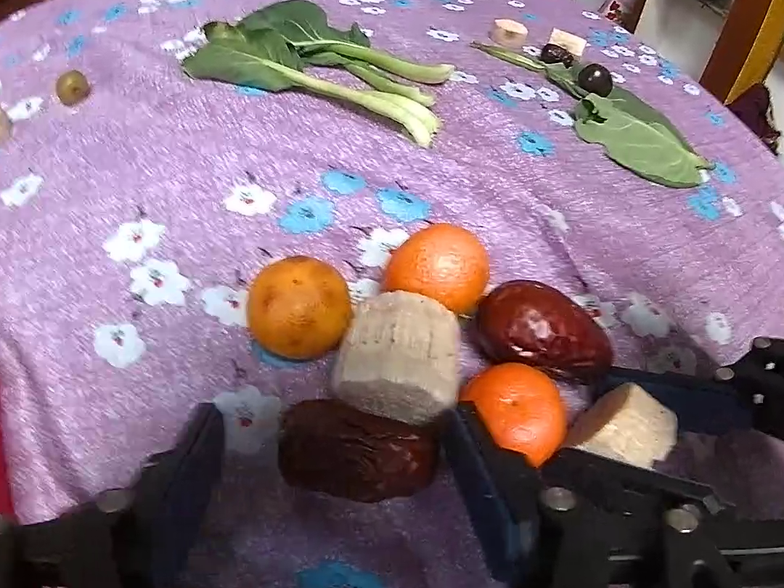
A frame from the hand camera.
For the large green leaf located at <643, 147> to get to the orange located at <296, 300>, it must be dragged across the image to the left.
Compared with the orange located at <296, 300>, the large green leaf is, in distance from the camera, farther.
In image terms, the vertical direction the orange located at <296, 300> must move to reach the large green leaf is up.
